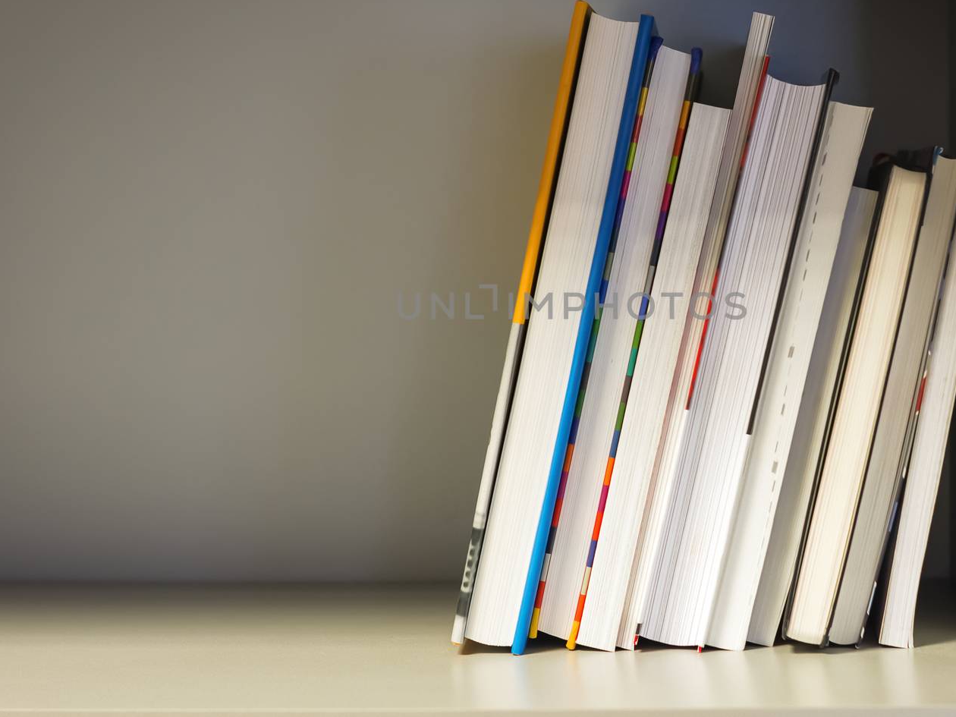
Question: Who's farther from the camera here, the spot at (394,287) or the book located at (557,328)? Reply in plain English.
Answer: The spot at (394,287).

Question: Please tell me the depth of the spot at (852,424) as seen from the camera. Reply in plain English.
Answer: Looks like 53.9 centimeters.

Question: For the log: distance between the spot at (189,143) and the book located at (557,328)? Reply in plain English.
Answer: roughly 24.1 centimeters

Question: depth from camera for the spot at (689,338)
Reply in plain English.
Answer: It's about 54.2 centimeters away.

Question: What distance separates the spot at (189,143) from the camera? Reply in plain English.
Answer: About 65.2 centimeters.

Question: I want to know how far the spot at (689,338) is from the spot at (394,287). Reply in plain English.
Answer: About 18.3 centimeters.

